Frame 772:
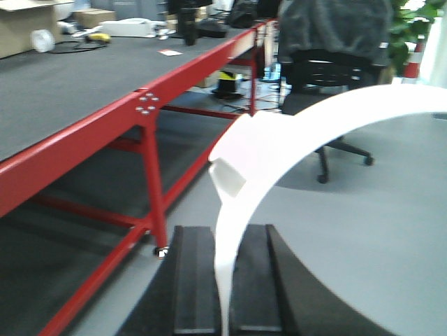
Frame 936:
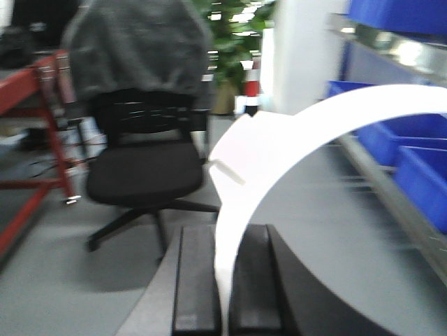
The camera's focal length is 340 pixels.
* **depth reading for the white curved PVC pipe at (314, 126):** 9 cm.
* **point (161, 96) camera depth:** 157 cm.
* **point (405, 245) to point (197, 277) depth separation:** 148 cm.
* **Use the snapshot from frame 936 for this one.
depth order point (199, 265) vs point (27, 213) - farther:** Point (27, 213).
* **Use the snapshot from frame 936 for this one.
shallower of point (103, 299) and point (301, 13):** Point (103, 299).
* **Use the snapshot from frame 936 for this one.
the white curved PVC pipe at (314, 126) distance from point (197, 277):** 5 cm.
